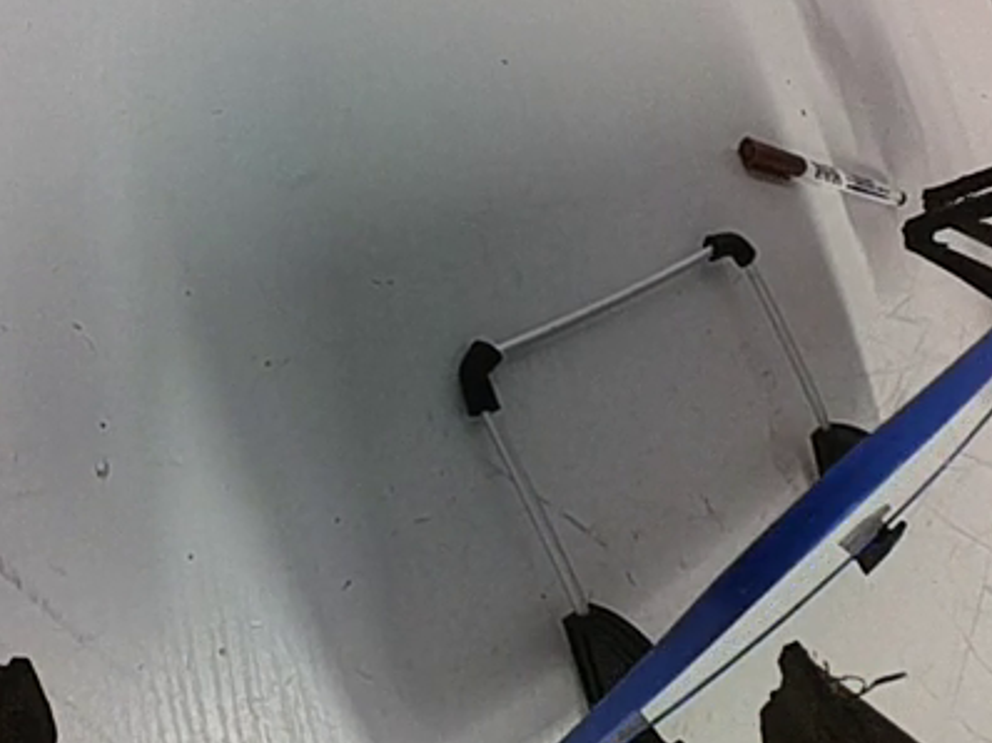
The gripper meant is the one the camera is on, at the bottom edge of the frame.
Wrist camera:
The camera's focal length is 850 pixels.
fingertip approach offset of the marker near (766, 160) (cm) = 31.8
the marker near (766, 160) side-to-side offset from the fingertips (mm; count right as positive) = 174
